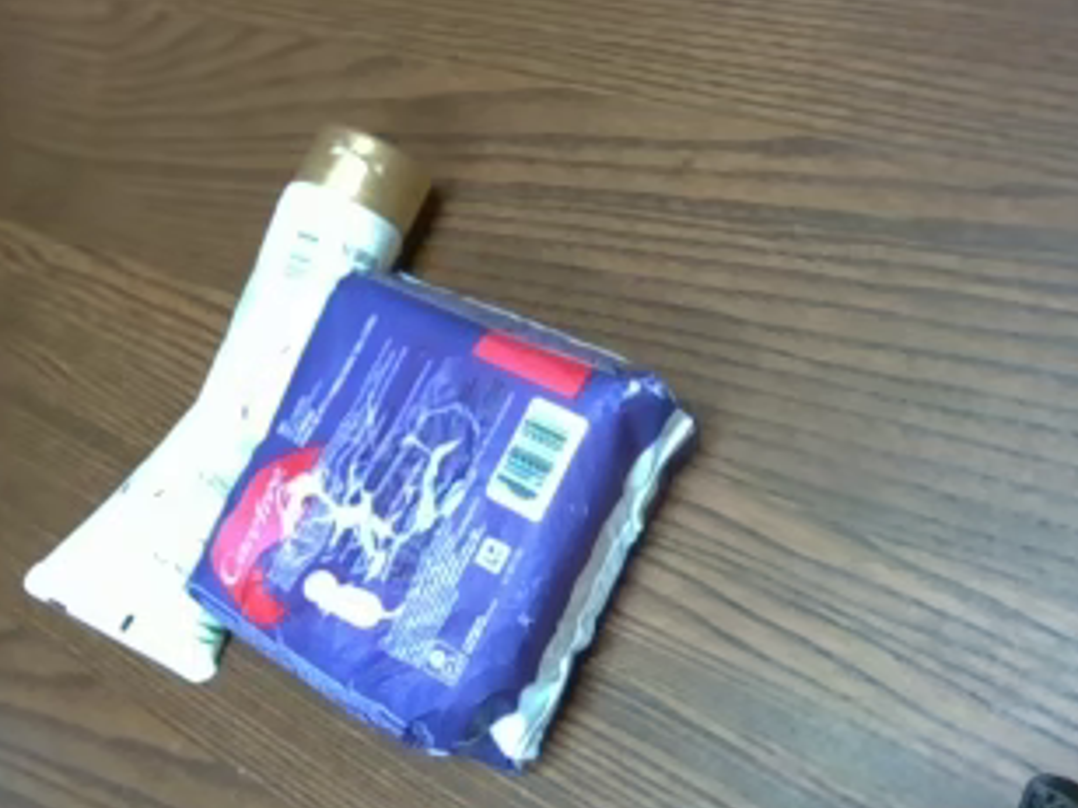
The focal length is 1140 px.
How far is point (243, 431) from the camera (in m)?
0.411
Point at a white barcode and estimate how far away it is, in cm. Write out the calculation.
Location: (533, 466)
Edges: (511, 510), (561, 406)
Size in the image = sqrt((561 - 511)**2 + (510 - 406)**2) = 115 px
True size ~ 3.4 cm
Depth = focal length * true size / size in the image = 1140 * 3.4 / 115 = 33.7 cm
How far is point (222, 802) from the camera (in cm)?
41.8
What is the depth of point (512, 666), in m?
0.327
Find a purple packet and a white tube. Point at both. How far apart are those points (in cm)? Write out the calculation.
Purple packet: at (439, 501), depth ~ 34.2 cm
White tube: at (113, 571), depth ~ 41.5 cm
Gap across the image ~ 12.4 cm
Depth gap = 41.5 - 34.2 = 7.3 cm
Straight-line distance = sqrt(gap across the image**2 + depth gap**2) = sqrt(12.4**2 + 7.3**2) = 14.4 cm
